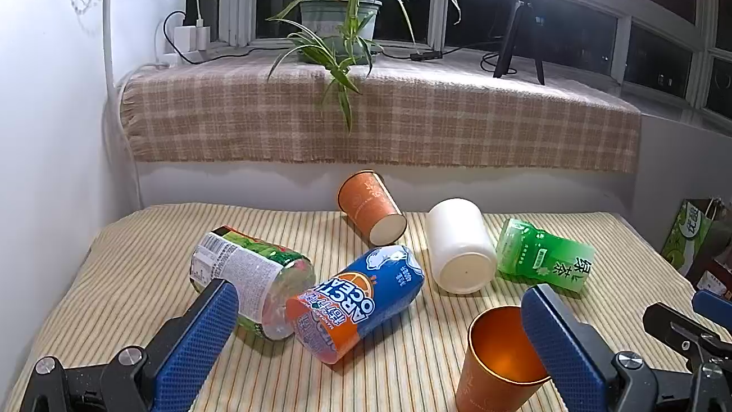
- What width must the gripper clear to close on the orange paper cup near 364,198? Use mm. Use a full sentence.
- The estimated width of the orange paper cup near 364,198 is 58 mm.
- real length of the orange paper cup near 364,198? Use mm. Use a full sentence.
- The true length of the orange paper cup near 364,198, not its pixel size, is 100 mm.
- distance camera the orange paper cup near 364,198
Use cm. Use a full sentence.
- From where the picture was taken, the orange paper cup near 364,198 is about 42.8 cm away.
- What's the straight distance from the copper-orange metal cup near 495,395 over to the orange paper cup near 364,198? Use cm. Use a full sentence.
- The distance from the copper-orange metal cup near 495,395 to the orange paper cup near 364,198 is 28.6 cm.
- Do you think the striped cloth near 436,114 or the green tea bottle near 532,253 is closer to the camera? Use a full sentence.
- Depth-wise, of the striped cloth near 436,114 and the green tea bottle near 532,253, the nearer is the green tea bottle.
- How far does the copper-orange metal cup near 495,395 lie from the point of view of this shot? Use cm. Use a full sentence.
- The estimated depth of the copper-orange metal cup near 495,395 from the camera is 18.7 cm.
